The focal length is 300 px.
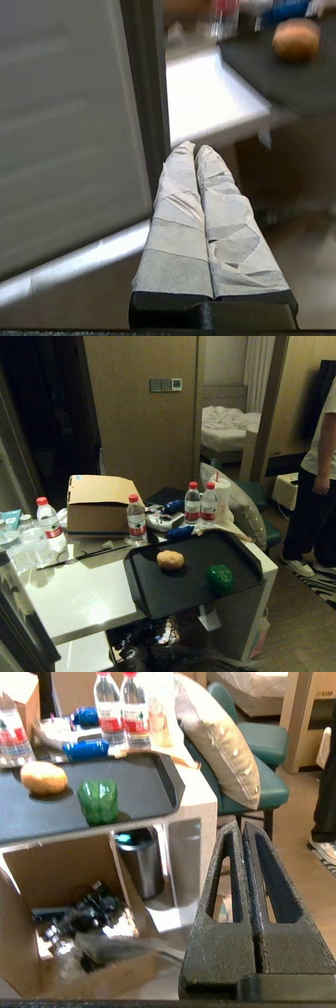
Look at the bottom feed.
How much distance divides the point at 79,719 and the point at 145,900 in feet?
2.947

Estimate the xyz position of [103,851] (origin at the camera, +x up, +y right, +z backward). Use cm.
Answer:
(-4.7, -26.9, -137.2)

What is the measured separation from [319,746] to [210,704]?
1.798m

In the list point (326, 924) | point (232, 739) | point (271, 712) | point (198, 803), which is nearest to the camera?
point (198, 803)

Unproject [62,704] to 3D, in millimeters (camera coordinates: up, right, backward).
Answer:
(808, -617, -1924)

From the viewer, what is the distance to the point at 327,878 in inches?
61.24

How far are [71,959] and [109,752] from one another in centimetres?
88.9

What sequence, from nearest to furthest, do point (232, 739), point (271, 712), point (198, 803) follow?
point (198, 803), point (232, 739), point (271, 712)

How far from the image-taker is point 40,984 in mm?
1220

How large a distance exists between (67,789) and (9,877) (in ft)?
2.501

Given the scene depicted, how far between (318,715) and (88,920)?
6.967ft

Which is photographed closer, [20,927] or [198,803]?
[198,803]

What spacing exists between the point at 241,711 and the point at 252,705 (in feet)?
0.701

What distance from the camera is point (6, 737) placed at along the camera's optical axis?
763 mm

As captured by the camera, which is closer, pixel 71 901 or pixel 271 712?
pixel 71 901

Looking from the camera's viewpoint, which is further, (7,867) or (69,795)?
(7,867)

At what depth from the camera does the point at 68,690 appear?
1890mm

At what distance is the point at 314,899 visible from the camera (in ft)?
4.779

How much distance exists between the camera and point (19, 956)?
1113 mm

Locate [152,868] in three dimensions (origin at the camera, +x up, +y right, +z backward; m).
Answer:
(-0.129, -0.063, -1.424)

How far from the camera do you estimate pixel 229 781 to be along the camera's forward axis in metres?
1.035

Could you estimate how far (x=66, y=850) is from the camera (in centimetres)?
131.6

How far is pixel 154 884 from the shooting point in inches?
58.65
